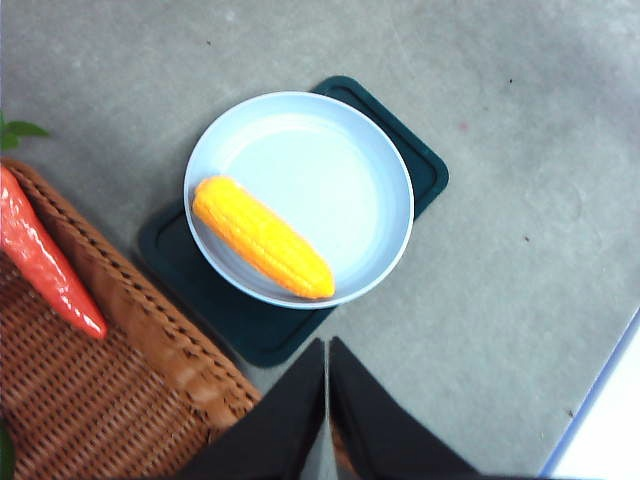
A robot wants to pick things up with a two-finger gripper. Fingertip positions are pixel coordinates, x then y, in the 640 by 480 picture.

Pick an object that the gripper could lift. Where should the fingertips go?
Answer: [[180, 227], [286, 216]]

